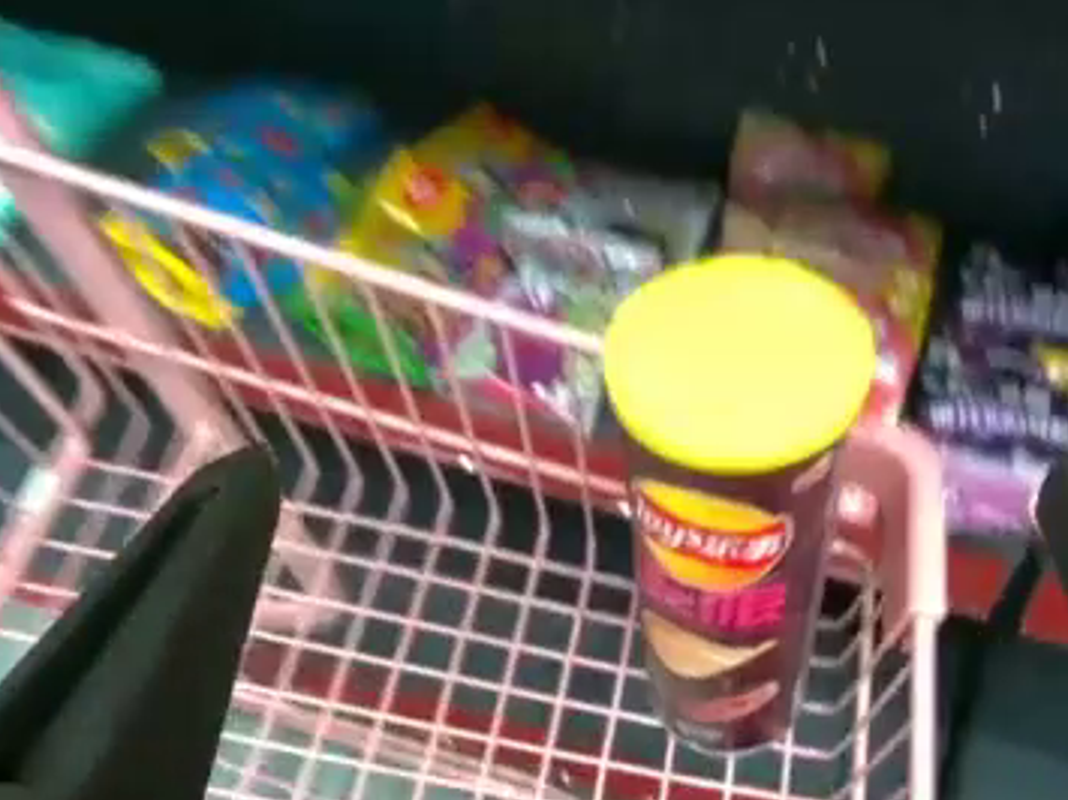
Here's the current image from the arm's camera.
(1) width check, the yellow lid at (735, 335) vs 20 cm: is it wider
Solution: no
